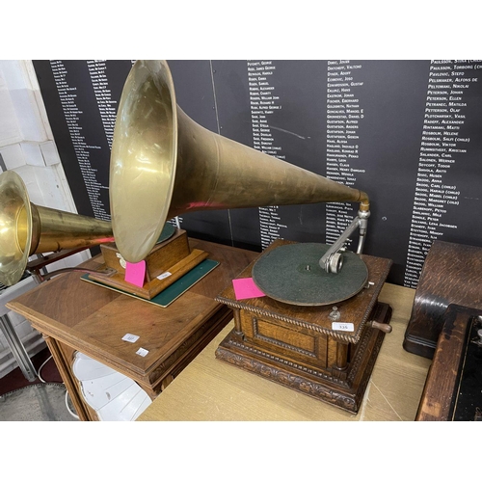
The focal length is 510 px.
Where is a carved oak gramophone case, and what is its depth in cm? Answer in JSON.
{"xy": [310, 333], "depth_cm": 126.5}
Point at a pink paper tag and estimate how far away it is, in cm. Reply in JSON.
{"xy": [246, 288], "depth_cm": 137.2}
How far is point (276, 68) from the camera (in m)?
1.557
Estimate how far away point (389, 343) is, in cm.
142.8
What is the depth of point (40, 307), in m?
1.669
